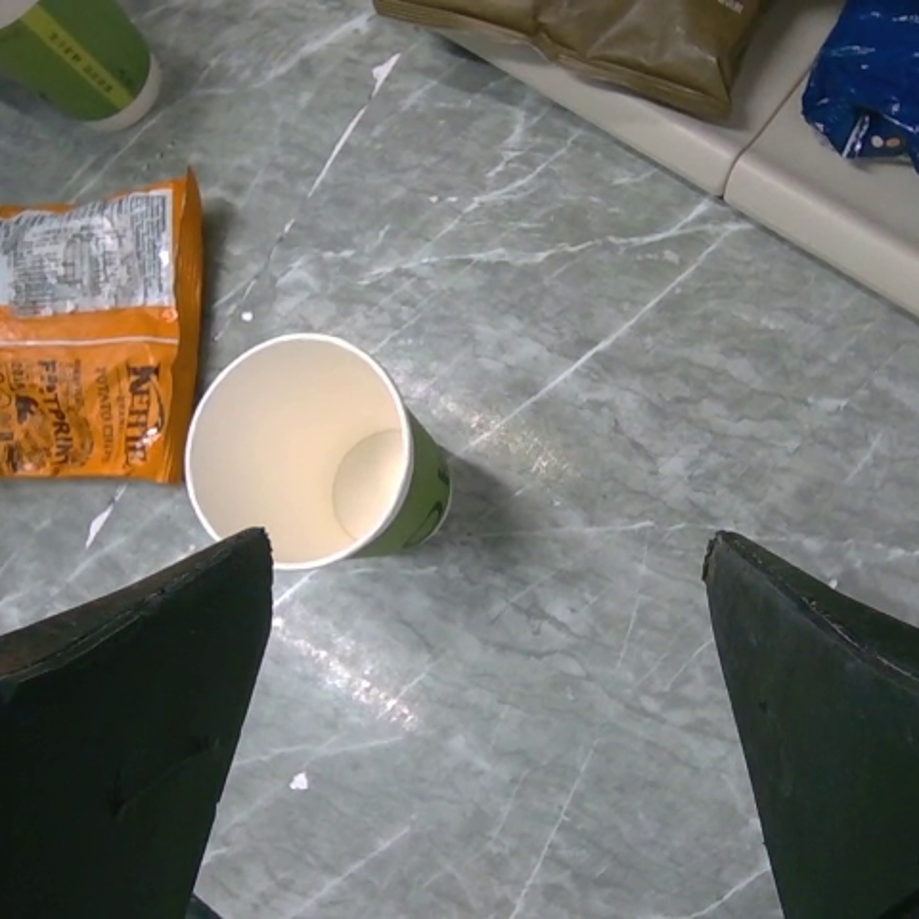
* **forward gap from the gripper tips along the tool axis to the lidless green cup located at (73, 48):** 0.35 m
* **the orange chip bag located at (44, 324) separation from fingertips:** 0.36 m
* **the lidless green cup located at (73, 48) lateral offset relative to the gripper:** 0.24 m to the left
